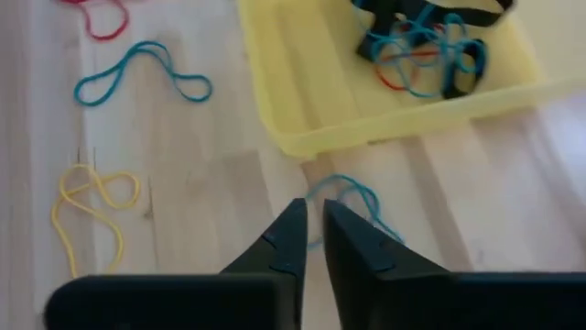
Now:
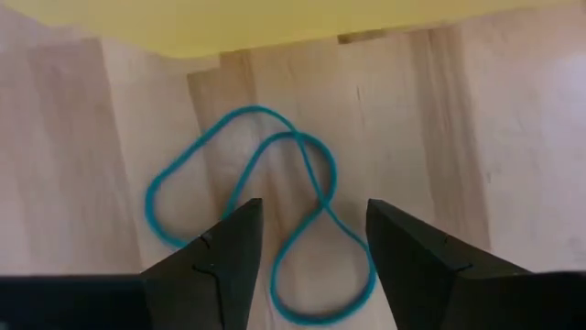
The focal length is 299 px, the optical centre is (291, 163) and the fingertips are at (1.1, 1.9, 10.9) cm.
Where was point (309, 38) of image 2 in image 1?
[355, 144]
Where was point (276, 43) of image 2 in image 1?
[341, 147]
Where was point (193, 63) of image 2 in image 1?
[302, 159]
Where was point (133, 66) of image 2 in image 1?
[274, 161]
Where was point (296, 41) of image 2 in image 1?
[349, 146]
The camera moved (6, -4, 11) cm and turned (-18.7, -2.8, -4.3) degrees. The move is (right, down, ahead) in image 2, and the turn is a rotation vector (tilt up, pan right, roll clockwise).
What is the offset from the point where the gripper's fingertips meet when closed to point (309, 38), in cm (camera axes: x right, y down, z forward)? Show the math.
In image 1: (355, 144)
Lens distortion: small
Corrected for the turn = (355, 144) rotated by (18.7, 2.8, 4.3) degrees = (381, 45)
Disparity in x = 381 - 309 = 72 px
Pixels from centre = 381 - 291 = 90 px
Depth = (focal length · move right - pixels from centre · move ahead) / disparity = (299 · 6 - 90 · 11) / 72 = (1794 - 990) / 72 = 804 / 72 = 11.2 cm
Right of the camera = (x - centre x) · depth / focal length = (309 - 291) · 11.2 / 299 = 0.7 cm
Down from the camera = (y - centre y) · depth / focal length = (38 - 163) · 11.2 / 299 = -4.7 cm
From the fingertips = (right, down, depth) - fingertips = (0.7, -4.7, 11.2) - (1.1, 1.9, 10.9) = (-0.4, -6.6, 0.3) cm
Would closing now pinch that exact spot? no
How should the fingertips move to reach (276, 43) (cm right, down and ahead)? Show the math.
In image 1: (341, 147)
Lens distortion: small
Corrected for the turn = (341, 147) rotated by (18.7, 2.8, 4.3) degrees = (366, 48)
Disparity in x = 366 - 276 = 90 px
Pixels from centre = 366 - 291 = 75 px
Depth = (focal length · move right - pixels from centre · move ahead) / disparity = (299 · 6 - 75 · 11) / 90 = (1794 - 825) / 90 = 969 / 90 = 10.8 cm
Right of the camera = (x - centre x) · depth / focal length = (276 - 291) · 10.8 / 299 = -0.5 cm
Down from the camera = (y - centre y) · depth / focal length = (43 - 163) · 10.8 / 299 = -4.3 cm
From the fingertips = (right, down, depth) - fingertips = (-0.5, -4.3, 10.8) - (1.1, 1.9, 10.9) = (-1.6, -6.2, -0.1) cm
Would closing now pinch that exact spot? no
